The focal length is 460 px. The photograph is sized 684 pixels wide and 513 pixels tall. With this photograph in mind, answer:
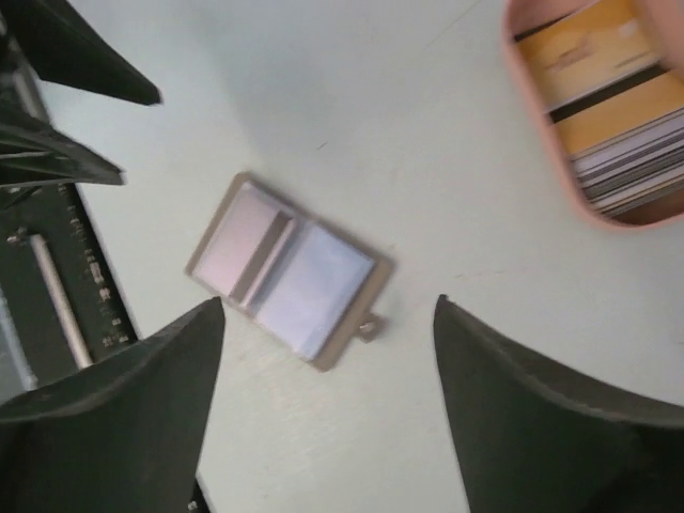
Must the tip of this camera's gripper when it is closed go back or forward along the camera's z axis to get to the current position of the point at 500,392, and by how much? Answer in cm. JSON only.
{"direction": "back", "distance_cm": 5.7}

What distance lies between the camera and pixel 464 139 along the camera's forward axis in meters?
0.363

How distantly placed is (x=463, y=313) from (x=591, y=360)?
10.09 inches

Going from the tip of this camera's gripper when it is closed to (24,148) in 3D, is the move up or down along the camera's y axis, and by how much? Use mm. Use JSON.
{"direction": "up", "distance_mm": 72}

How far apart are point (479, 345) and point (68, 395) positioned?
3.23 inches

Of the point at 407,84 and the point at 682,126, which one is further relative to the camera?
the point at 407,84

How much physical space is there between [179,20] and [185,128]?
107 millimetres

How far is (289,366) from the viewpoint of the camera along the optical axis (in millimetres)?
389

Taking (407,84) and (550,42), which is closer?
(550,42)

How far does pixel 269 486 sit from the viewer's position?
0.388m

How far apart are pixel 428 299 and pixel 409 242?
48 millimetres

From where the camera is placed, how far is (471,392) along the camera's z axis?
0.361 feet

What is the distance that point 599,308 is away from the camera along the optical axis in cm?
33.3

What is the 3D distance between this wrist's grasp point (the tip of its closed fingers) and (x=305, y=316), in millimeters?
228

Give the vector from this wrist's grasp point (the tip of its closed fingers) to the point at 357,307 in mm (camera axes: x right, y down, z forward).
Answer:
(17, 24, 221)

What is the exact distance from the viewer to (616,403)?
2.86 inches

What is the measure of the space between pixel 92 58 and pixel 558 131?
30.2 centimetres

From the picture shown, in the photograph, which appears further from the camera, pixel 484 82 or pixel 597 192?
pixel 484 82

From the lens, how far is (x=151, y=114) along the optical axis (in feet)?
1.435

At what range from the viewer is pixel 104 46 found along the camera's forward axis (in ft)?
0.825

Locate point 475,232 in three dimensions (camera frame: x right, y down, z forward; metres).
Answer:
(0.102, -0.018, 0.357)

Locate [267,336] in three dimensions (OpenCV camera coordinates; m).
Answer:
(-0.064, 0.068, 0.395)

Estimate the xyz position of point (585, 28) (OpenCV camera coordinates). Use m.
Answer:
(0.175, -0.165, 0.334)

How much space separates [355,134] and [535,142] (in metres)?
0.141

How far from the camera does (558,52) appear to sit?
13.26 inches

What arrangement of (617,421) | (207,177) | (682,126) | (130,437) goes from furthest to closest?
(207,177) → (682,126) → (130,437) → (617,421)

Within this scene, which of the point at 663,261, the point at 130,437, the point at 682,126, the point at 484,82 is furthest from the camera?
the point at 484,82
